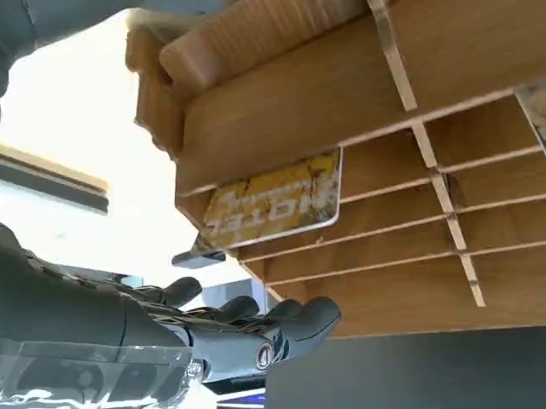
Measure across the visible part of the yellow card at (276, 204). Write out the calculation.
True span ≈ 5.3 cm
Endpoints: (199, 230), (340, 183)
Span in pixels = √((340 - 199)² + (230 - 183)²) = 149 px
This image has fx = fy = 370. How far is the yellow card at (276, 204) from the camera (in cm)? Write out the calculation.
Distance from the camera = focal length · true span / span in pixels = 370 · 5.3 / 149 = 13.2 cm
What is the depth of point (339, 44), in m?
0.14
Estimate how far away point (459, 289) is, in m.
0.20
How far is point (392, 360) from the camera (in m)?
0.27
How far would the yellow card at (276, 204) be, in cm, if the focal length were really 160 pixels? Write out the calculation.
Distance from the camera = focal length · true span / span in pixels = 160 · 5.3 / 149 = 5.7 cm
